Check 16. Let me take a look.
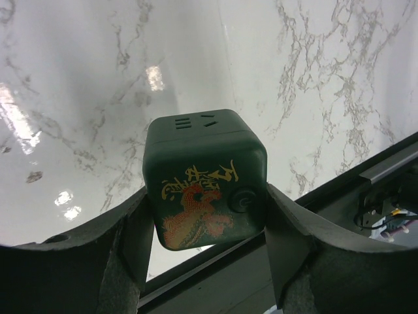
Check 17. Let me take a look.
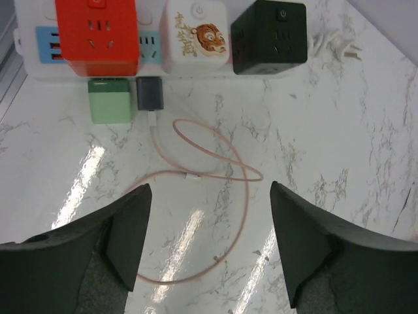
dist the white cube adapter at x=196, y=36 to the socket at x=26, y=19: 6.2 inches.
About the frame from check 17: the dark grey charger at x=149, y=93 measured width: 1.1 inches.
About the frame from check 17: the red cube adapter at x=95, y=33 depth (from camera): 7.8 inches.
